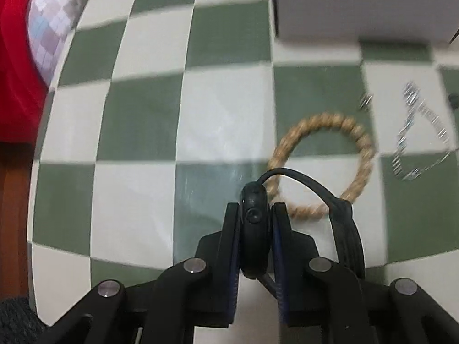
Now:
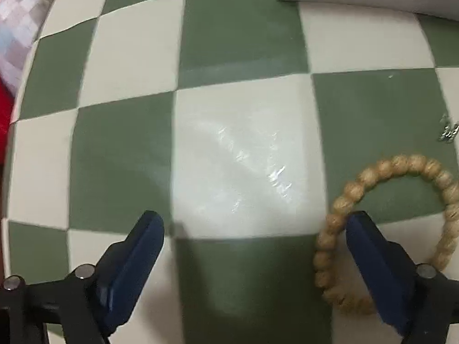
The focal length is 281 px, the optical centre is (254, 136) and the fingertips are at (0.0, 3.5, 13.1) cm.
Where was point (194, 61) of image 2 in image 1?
[197, 52]
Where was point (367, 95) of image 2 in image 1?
[308, 79]
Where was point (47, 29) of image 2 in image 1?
[82, 22]
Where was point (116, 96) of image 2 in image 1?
[140, 73]
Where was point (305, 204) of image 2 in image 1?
[261, 142]
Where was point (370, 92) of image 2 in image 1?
[311, 77]
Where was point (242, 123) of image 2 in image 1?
[225, 93]
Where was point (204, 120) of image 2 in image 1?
[201, 91]
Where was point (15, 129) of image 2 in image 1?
[54, 95]
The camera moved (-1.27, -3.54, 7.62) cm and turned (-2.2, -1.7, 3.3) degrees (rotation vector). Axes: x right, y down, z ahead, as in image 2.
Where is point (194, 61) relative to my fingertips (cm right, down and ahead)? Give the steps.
In image 1: (197, 52)
Lens distortion: too large to triangulate
Estimated depth ≈ 15.6 cm
Right of the camera ≈ -3.5 cm
Down from the camera ≈ -4.4 cm
From the fingertips = (right, down, depth) − fingertips = (-3.5, -4.4, 15.6) − (0.0, 3.5, 13.1) = (-3.5, -7.9, 2.5) cm
Would closing now pinch that exact spot? no
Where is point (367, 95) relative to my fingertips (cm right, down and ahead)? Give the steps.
In image 1: (308, 79)
Lens distortion: too large to triangulate
Estimated depth ≈ 13.6 cm
Right of the camera ≈ 5.8 cm
Down from the camera ≈ -2.1 cm
From the fingertips = (right, down, depth) − fingertips = (5.8, -2.1, 13.6) − (0.0, 3.5, 13.1) = (5.8, -5.6, 0.5) cm
Would closing now pinch that exact spot? no
